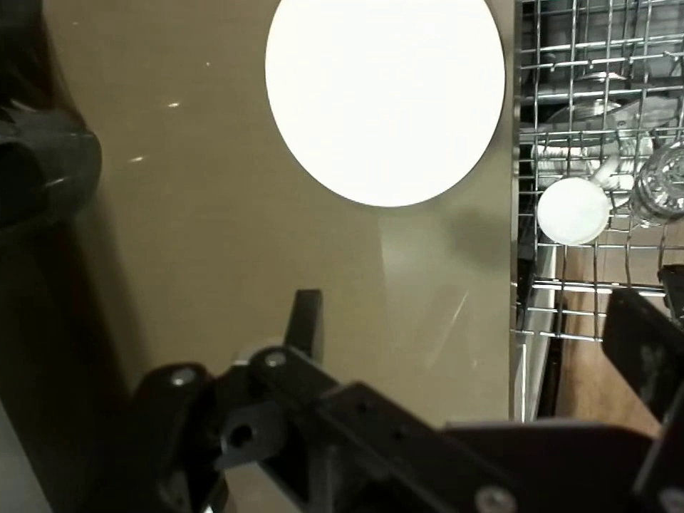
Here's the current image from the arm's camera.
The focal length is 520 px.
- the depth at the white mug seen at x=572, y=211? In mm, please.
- 607 mm
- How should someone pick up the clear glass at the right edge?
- Gently, since it could break
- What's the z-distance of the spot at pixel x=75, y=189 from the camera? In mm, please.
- 550 mm
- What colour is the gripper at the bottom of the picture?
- Black
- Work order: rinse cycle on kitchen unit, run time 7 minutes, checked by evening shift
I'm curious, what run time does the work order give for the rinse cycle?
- 7 minutes
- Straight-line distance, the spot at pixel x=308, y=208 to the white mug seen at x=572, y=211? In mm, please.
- 323 mm
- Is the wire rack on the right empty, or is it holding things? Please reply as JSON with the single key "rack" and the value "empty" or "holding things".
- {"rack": "holding things"}
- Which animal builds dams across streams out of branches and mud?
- The beaver
